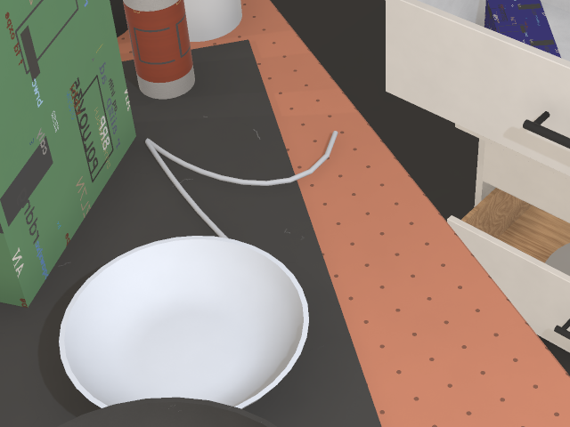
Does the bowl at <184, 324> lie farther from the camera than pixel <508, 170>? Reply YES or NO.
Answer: NO
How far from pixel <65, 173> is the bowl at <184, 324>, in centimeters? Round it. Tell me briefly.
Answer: Best guess: 13 cm.
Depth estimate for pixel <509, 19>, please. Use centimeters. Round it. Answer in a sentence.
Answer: It's about 147 cm away.
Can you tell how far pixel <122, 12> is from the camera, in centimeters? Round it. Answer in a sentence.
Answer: I'd estimate 90 cm.
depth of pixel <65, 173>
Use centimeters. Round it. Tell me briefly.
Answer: Somewhere near 71 cm.
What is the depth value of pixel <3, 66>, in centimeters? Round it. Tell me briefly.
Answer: Close to 62 cm.
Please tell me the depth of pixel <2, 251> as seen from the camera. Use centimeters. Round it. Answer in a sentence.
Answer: That's 66 cm.
